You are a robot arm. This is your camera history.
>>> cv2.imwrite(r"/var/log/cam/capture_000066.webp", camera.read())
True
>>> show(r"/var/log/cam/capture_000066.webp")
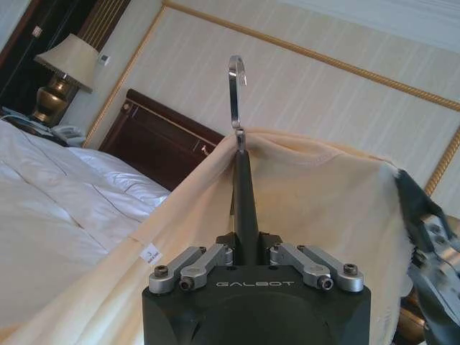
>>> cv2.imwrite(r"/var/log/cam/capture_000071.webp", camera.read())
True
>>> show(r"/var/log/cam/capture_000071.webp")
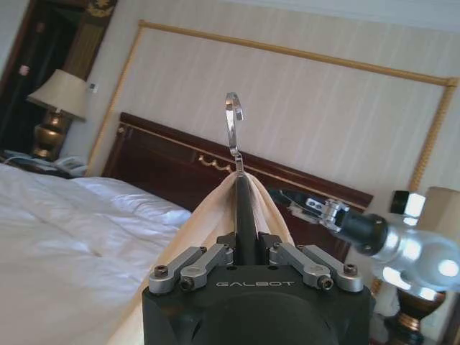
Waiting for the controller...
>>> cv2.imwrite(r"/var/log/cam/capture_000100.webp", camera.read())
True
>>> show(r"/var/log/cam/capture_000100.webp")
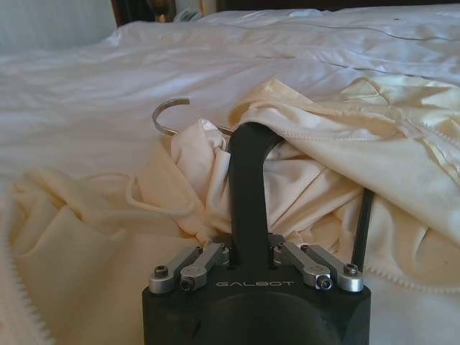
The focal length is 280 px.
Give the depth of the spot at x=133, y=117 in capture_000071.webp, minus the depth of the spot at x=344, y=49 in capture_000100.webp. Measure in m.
1.6 meters
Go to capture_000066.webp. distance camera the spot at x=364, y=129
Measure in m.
about 1.7 meters
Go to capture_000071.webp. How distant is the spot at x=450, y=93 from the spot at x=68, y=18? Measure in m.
about 3.6 meters
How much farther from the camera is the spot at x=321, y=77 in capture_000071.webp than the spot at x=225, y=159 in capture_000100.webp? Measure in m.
1.7 meters
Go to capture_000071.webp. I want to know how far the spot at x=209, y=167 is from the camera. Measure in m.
about 2.0 meters
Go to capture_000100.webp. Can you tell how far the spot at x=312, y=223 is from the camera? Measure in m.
about 0.2 meters
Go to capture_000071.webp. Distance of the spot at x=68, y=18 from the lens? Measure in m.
about 3.1 meters
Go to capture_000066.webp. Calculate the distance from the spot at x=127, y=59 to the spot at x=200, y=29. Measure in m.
about 0.7 meters
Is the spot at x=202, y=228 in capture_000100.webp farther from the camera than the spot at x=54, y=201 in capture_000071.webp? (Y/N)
N
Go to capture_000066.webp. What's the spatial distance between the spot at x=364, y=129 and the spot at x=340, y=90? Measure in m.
about 0.3 meters
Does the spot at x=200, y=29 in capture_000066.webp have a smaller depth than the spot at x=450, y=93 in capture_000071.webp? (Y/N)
N
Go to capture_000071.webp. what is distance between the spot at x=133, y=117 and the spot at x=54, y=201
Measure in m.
about 1.2 meters
